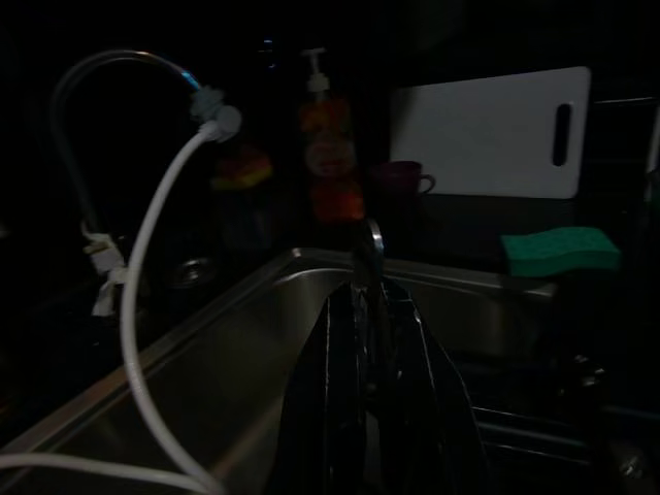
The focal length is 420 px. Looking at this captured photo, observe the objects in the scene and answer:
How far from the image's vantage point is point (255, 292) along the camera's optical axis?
1.885ft

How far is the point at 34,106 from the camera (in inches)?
16.90

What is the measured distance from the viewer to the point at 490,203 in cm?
66.3

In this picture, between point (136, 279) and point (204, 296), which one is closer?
point (136, 279)

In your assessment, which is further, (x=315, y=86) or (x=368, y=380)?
(x=315, y=86)

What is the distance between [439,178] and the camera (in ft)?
2.391

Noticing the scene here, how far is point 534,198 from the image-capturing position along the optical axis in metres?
0.652

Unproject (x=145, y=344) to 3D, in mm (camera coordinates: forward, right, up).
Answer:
(463, -211, -113)

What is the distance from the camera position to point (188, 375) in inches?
18.91

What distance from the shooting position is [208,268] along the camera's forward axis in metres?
0.586

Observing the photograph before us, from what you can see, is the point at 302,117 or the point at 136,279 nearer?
the point at 136,279

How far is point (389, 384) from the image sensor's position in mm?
71

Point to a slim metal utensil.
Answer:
[369,241]

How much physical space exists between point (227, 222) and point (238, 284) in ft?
0.328

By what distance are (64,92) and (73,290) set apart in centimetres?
22.9

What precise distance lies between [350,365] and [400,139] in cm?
72.2

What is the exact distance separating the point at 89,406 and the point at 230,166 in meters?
0.348

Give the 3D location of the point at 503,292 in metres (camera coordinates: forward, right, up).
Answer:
(0.486, 0.199, -0.057)
